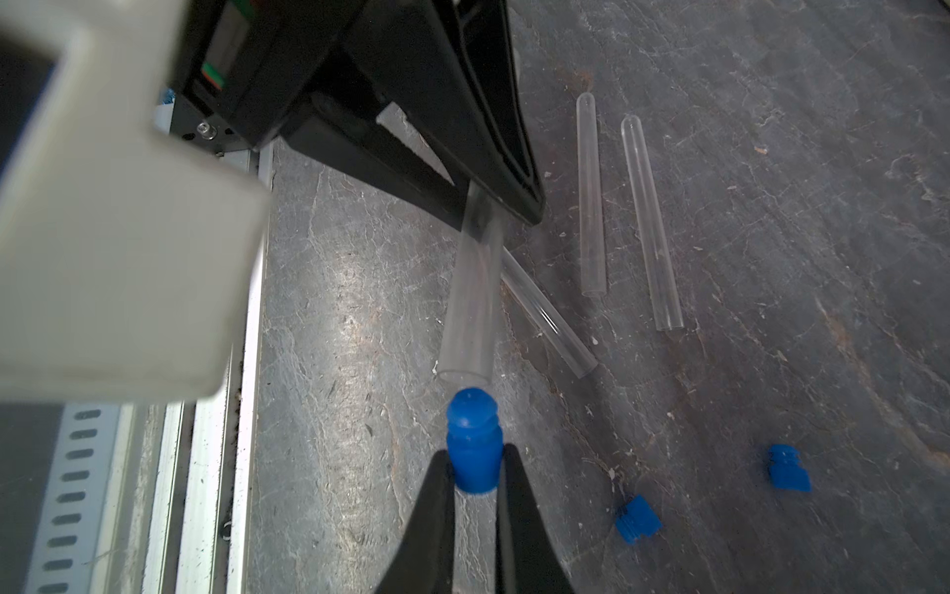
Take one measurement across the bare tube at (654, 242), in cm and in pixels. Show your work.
Real span: about 15.6 cm
Edge pixels: (631, 115), (670, 329)
Span in the image = sqrt((670 - 631)^2 + (329 - 115)^2) = 218 px
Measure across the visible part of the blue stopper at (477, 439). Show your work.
Real span: about 1.5 cm
Edge pixels: (446, 442), (502, 438)
Span in the image = sqrt((502 - 446)^2 + (442 - 438)^2) = 56 px
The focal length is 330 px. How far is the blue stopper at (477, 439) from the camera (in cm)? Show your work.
Distance from the camera = focal length * real span / span in the image = 330 * 1.5 / 56 = 8.8 cm
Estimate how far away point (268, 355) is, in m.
0.221
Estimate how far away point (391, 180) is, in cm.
11.1
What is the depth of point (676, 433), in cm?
19.6
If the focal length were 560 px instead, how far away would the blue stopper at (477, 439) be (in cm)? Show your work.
Distance from the camera = focal length * real span / span in the image = 560 * 1.5 / 56 = 15.0 cm
